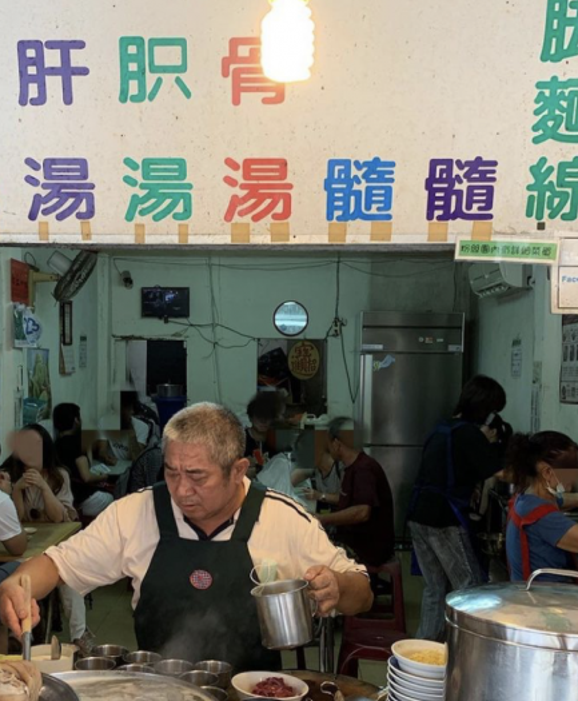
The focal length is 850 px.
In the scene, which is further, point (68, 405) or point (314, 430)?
point (314, 430)

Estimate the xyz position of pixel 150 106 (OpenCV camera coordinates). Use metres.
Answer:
(-0.39, -0.68, 2.43)

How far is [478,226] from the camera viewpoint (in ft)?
7.97

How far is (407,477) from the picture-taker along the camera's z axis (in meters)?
9.77

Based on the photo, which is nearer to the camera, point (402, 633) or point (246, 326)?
point (402, 633)

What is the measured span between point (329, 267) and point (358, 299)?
1.74ft

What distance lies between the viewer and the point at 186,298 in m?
10.6

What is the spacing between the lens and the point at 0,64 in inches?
95.7

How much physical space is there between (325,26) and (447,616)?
1.58 meters

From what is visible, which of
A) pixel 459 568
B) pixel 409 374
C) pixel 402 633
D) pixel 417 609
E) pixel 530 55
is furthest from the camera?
pixel 409 374

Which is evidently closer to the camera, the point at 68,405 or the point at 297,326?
the point at 68,405

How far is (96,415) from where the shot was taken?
1037 centimetres

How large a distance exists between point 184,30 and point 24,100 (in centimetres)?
49

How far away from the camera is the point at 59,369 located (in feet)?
29.4

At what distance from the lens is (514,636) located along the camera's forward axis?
156 cm

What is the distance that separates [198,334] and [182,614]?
25.6 ft

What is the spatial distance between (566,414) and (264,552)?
216 inches

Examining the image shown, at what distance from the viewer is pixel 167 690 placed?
195 centimetres

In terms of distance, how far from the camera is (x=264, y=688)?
6.88 feet

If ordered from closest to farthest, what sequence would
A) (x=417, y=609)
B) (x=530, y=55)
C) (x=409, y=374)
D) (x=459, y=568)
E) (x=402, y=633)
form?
(x=530, y=55) < (x=402, y=633) < (x=459, y=568) < (x=417, y=609) < (x=409, y=374)

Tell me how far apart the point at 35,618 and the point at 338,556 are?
116cm

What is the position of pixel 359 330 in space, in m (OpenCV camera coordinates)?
(0.84, -0.23, 10.33)

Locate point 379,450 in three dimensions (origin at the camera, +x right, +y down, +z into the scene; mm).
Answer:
(1039, 1155, 9821)
